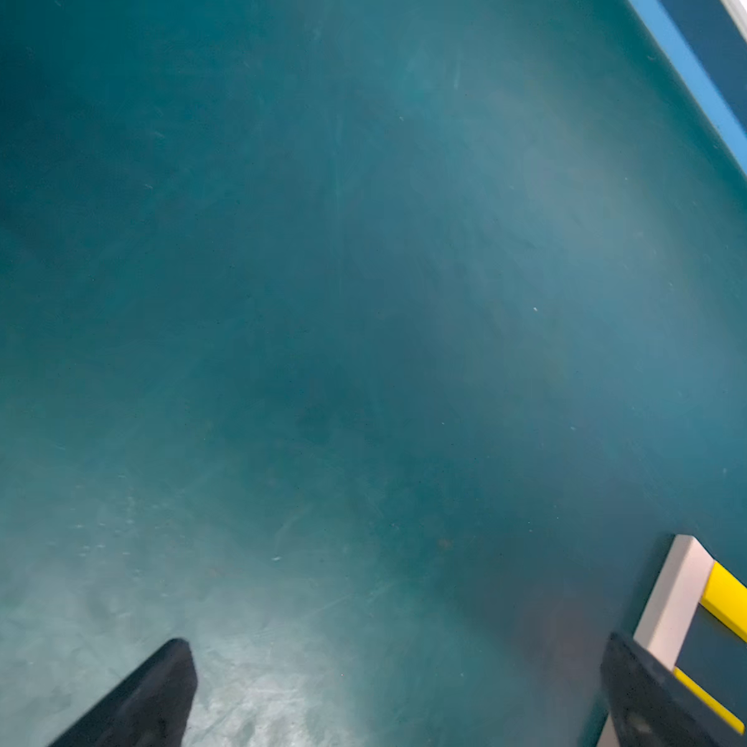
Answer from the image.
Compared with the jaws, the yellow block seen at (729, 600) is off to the right.
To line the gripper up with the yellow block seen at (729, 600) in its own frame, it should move 24.8 cm to the right and 18.7 cm down.
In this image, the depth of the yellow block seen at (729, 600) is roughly 31.3 cm.
